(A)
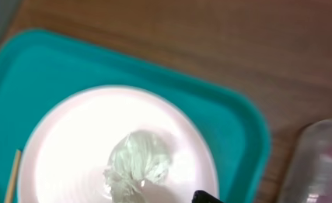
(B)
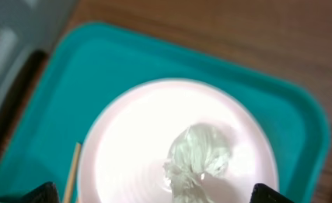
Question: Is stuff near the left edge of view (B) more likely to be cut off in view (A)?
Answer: yes

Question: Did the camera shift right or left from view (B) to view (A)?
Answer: right

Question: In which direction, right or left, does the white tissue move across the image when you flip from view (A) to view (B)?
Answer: right

